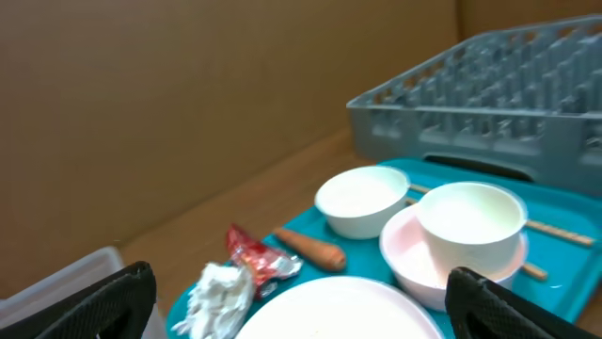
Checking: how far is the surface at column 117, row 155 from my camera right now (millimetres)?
approx. 533 millimetres
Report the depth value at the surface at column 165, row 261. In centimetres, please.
approx. 47.8 centimetres
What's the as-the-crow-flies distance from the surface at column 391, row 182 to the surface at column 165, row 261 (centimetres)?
approx. 36.5 centimetres
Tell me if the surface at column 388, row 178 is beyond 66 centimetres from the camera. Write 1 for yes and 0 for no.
0
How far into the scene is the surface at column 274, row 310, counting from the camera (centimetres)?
approx. 30.2 centimetres
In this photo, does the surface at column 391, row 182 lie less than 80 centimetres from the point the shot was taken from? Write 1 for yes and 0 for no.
1
